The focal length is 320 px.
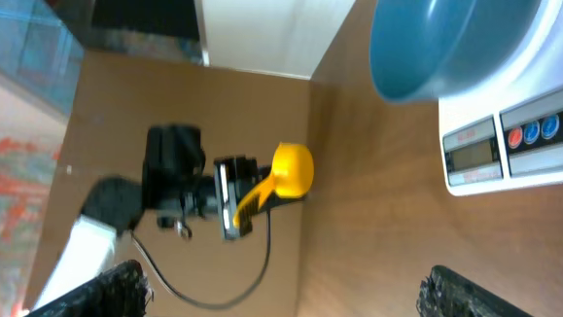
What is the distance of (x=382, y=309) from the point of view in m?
0.46

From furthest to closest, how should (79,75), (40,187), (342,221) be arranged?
(40,187) → (79,75) → (342,221)

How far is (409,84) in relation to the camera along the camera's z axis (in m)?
0.32

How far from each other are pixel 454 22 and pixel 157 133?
377 mm

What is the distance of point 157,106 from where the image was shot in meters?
1.04

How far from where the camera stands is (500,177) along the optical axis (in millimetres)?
262

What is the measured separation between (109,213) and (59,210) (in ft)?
2.28

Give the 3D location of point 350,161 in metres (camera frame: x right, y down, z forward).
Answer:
(0.144, 0.007, 0.656)

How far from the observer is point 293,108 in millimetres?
1119

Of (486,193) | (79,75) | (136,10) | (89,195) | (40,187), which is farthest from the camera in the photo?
(40,187)

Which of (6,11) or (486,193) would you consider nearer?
(486,193)

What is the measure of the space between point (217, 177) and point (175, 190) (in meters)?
0.07

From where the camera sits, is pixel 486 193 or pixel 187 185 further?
pixel 187 185

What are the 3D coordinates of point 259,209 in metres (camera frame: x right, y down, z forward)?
(-0.026, 0.060, 0.373)

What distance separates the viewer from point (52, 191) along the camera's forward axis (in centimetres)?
93.8

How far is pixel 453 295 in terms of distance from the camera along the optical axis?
0.256ft

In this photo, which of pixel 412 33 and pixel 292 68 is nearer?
pixel 412 33

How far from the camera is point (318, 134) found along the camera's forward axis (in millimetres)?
949

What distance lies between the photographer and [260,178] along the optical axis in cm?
40.5

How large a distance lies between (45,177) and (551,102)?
7.602 ft

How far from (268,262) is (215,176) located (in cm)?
70.6

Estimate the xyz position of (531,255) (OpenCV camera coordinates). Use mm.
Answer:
(199, 77, 243)

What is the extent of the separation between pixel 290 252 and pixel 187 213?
2.249 ft
